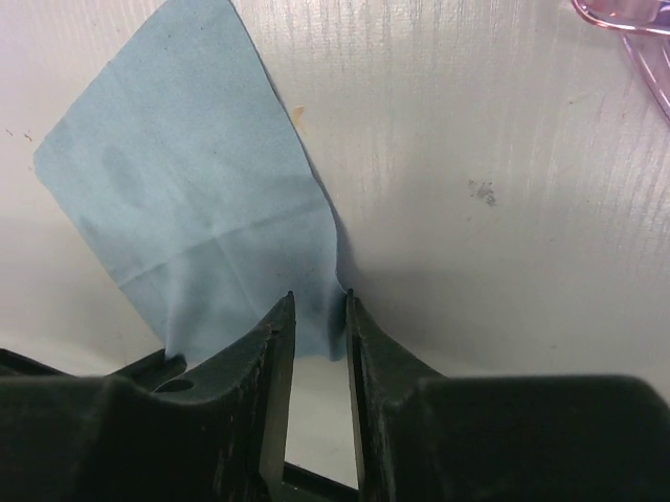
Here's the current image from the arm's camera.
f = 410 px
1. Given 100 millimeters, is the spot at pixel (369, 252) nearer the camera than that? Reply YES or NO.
NO
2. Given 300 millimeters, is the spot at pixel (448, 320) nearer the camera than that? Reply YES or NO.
YES
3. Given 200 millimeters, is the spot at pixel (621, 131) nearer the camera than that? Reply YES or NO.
YES
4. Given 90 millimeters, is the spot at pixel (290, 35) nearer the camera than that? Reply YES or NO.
NO
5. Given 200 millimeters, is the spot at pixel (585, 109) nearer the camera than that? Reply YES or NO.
YES
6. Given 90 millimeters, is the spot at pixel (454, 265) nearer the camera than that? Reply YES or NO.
NO
